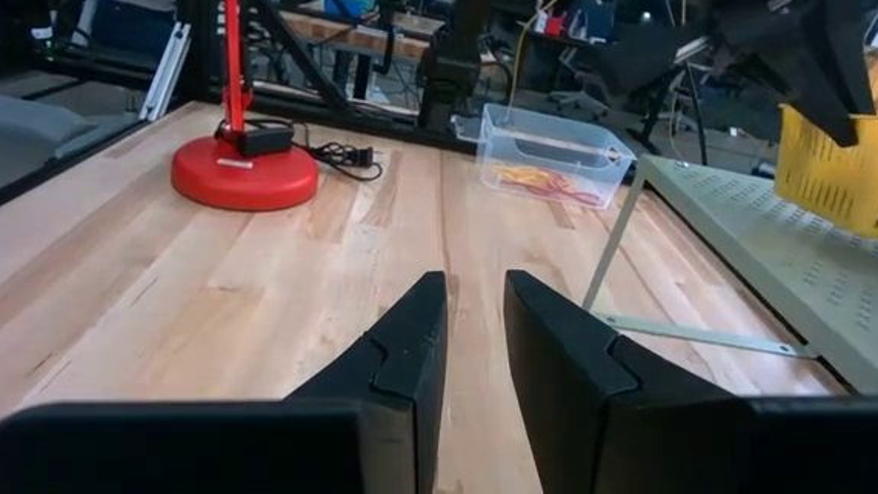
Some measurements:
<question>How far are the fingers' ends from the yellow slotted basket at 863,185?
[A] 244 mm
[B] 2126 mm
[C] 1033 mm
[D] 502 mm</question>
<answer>[A] 244 mm</answer>
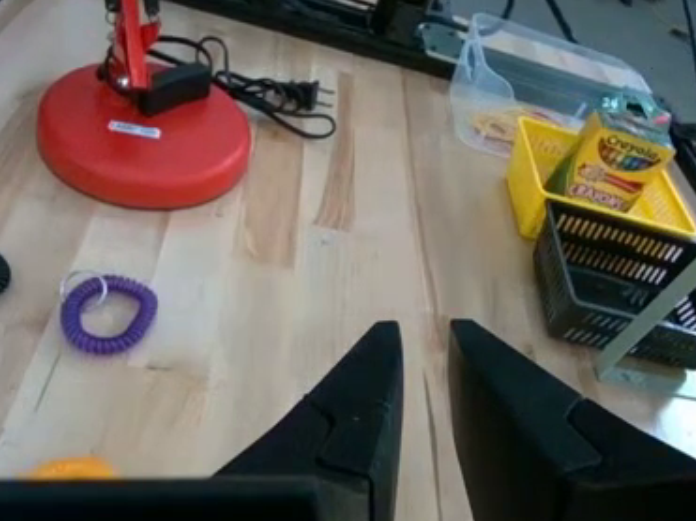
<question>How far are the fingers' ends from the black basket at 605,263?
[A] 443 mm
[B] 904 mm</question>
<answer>[A] 443 mm</answer>
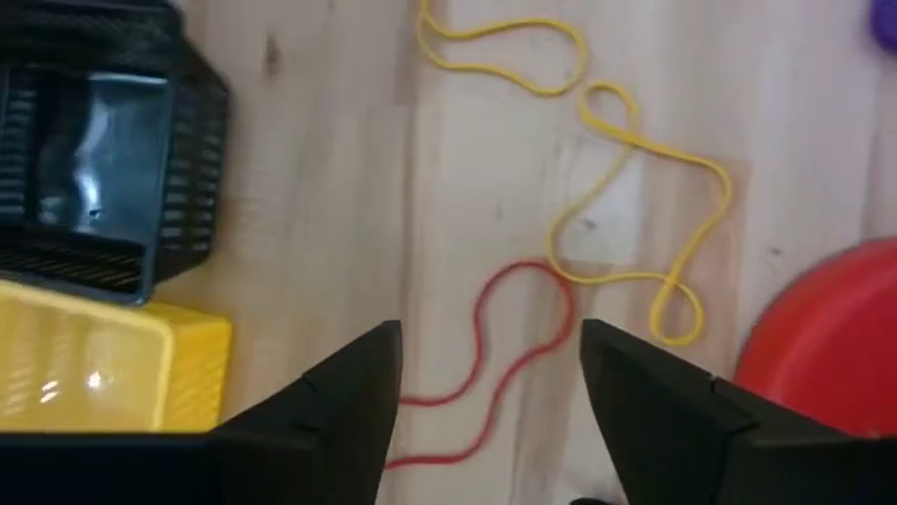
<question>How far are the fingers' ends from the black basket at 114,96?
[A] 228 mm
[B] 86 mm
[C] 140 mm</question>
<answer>[A] 228 mm</answer>
